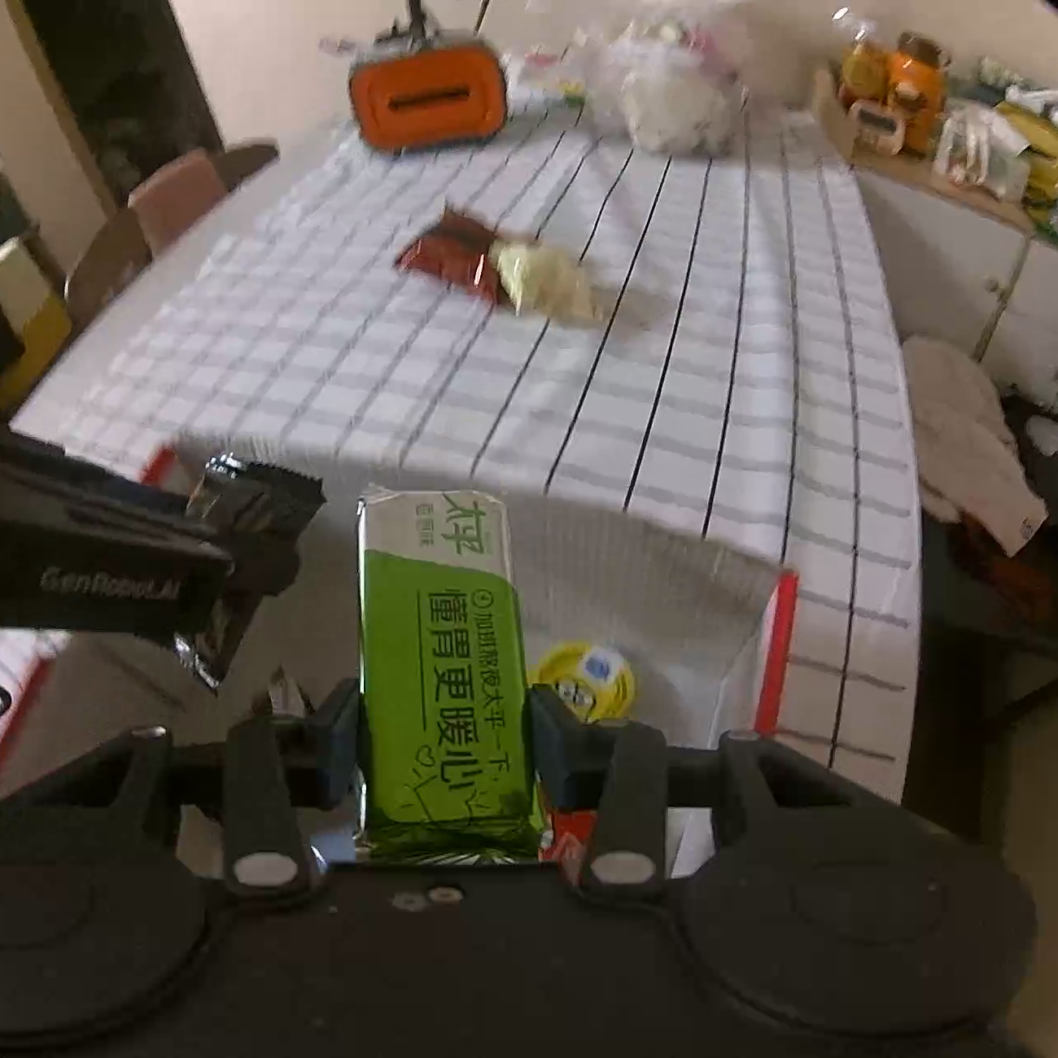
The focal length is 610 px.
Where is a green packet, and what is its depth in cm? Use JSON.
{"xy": [448, 766], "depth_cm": 12.2}
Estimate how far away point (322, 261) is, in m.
0.53
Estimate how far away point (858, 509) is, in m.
0.30
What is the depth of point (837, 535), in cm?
29.5
